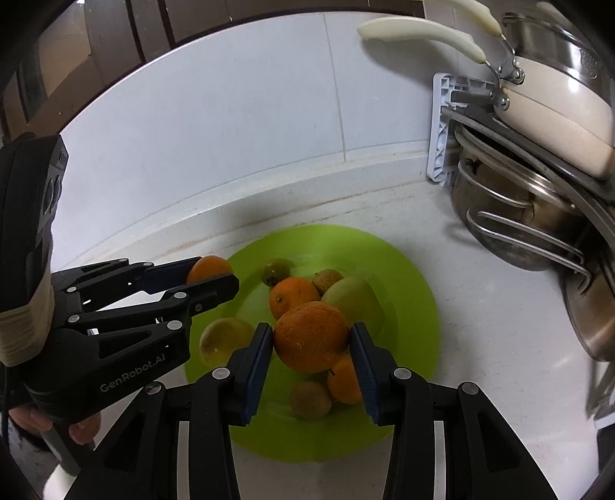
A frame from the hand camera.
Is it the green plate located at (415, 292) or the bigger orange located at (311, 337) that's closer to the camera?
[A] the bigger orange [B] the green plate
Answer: [A] the bigger orange
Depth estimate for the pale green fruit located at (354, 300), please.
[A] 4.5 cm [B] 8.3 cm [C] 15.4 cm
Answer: [C] 15.4 cm
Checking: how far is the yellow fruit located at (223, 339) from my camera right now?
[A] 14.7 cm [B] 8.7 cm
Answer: [A] 14.7 cm
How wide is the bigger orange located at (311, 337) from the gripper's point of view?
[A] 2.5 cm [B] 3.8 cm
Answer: [B] 3.8 cm
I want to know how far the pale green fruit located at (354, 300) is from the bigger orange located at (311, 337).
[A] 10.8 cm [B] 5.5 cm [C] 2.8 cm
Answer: [B] 5.5 cm
